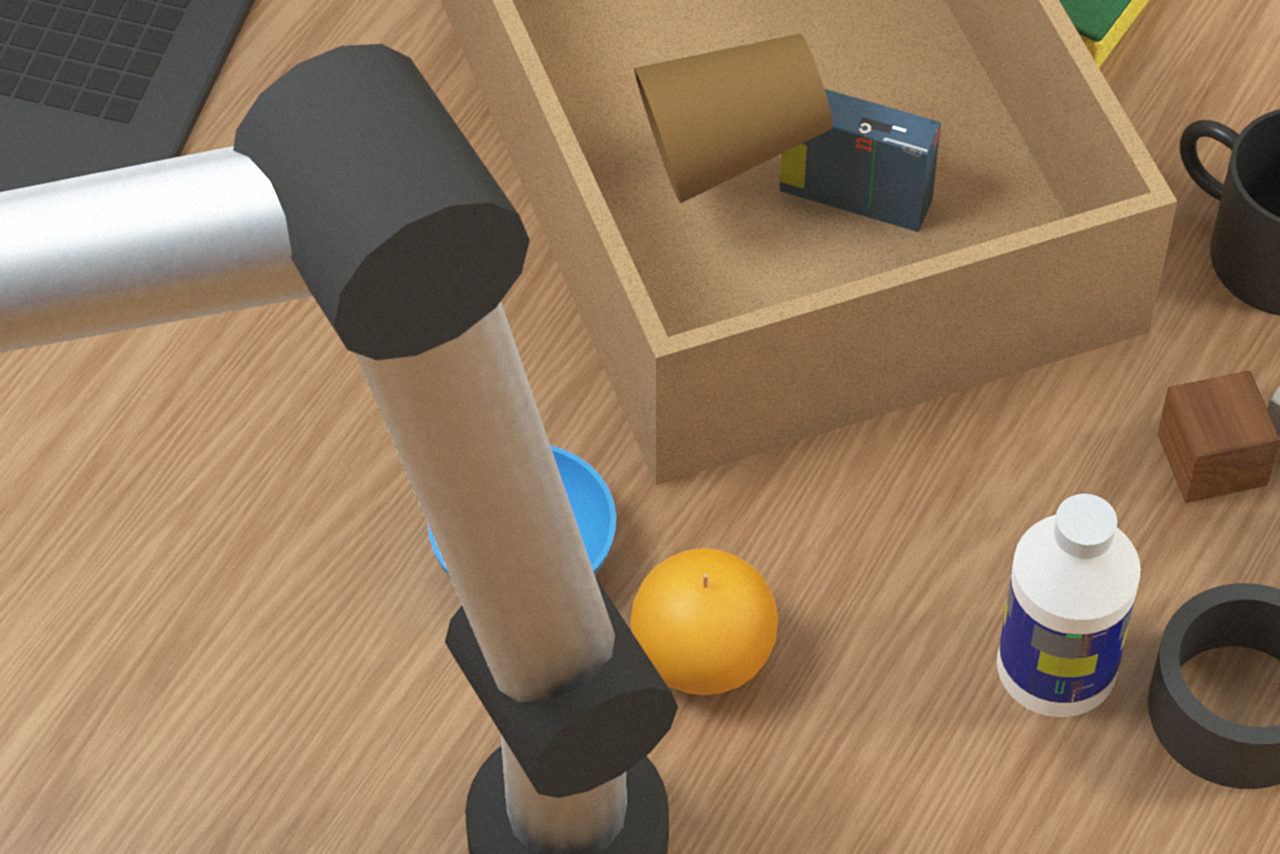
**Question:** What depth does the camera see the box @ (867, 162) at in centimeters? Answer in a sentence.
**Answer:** The z-distance from the camera to the box @ (867, 162) is 185 cm.

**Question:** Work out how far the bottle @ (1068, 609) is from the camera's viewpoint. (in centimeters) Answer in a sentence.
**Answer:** The bottle @ (1068, 609) sits 162 cm from the camera.

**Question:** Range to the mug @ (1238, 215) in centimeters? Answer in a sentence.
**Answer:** The distance between the lens and the mug @ (1238, 215) is 182 cm.

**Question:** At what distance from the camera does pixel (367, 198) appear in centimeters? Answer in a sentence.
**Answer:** The depth of pixel (367, 198) is 114 cm.

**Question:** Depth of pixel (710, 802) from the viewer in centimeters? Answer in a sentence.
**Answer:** The camera is separated from pixel (710, 802) by 168 cm.

